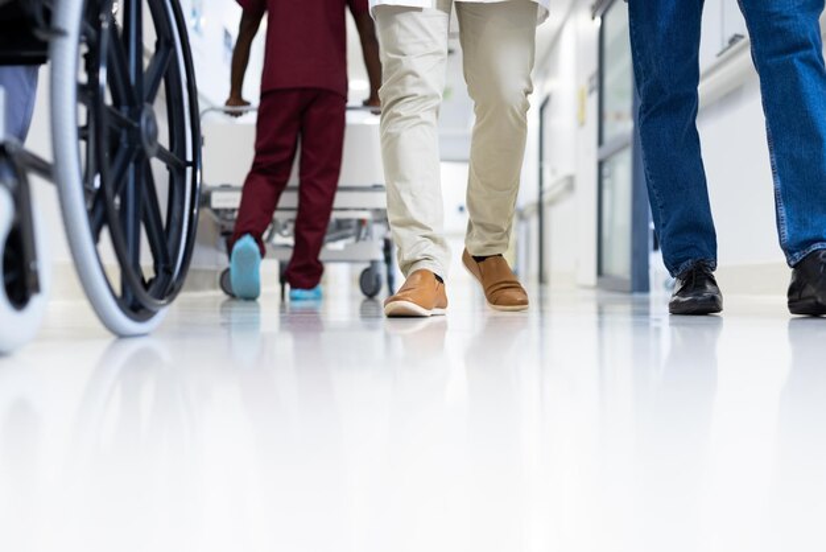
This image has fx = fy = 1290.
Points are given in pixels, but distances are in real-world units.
Next, the distance between the spot at (296, 145) and the spot at (800, 239).
=> Estimated: 7.5 feet.
Is the distance from the camera to the spot at (263, 206) greater than the distance to the tan leather shoe located at (417, 297)? Yes or no?
=> Yes.
what is distance of the black dress shoe located at (696, 292) to the camera
=> Roughly 12.3 feet from the viewpoint.
At what distance from the camera does the blue shoe cover located at (246, 268) appear?
=> Around 15.9 feet.
Which is at a greater distance from the camera, the spot at (296, 145) or the spot at (797, 135)?
=> The spot at (296, 145), I'd say.
Measure the tan leather shoe located at (417, 297) to the black dress shoe located at (696, 292), straight line.
=> Looks like 2.7 feet.
Find the depth of the spot at (800, 239).
=> Close to 11.3 feet.
distance from the spot at (263, 206) to the blue shoe cover located at (246, 268)?
=> They're about 1.0 feet apart.
